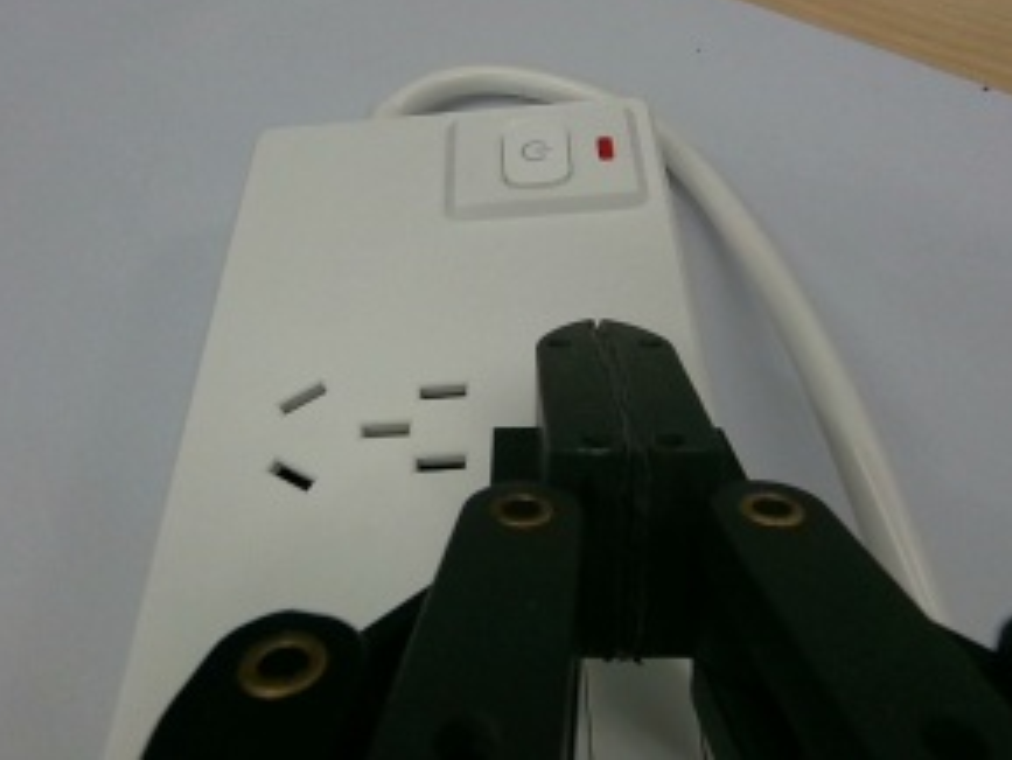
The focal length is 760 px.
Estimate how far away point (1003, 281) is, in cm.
15.9
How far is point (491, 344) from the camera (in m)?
0.128
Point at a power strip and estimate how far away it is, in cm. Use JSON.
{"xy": [446, 232], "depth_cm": 14.4}
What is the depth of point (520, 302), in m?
0.133
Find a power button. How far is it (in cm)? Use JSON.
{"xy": [534, 138], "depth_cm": 15.3}
